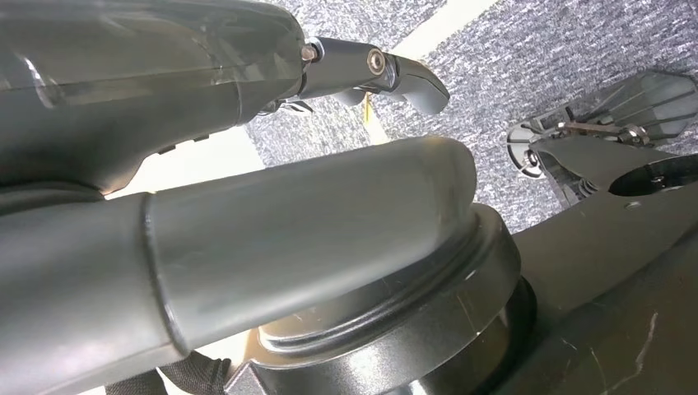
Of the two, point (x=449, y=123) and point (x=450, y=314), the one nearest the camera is point (x=450, y=314).
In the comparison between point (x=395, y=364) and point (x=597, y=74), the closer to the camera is point (x=395, y=364).
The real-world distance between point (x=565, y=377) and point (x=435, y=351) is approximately 0.041 meters.
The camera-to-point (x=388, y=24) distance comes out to 0.572 meters.
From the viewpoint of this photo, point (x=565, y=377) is 0.102 meters away.
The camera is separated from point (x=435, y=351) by 0.096 meters.
